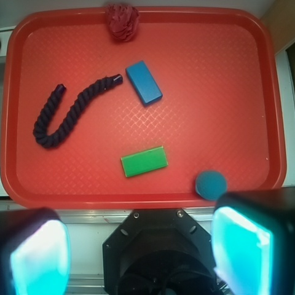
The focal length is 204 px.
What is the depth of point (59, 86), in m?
0.309
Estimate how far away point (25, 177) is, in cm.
30.4
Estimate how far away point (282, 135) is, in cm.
29.8
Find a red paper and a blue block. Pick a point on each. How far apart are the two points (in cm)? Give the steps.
Red paper: pixel (122, 21), depth ≈ 30.2 cm
Blue block: pixel (143, 82), depth ≈ 30.6 cm
Difference in the image plane ≈ 10.0 cm
Depth difference = 30.6 - 30.2 = 0.4 cm
Total distance = sqrt(difference in the image plane^2 + depth difference^2) = sqrt(10.0^2 + 0.4^2) = 10.0 cm
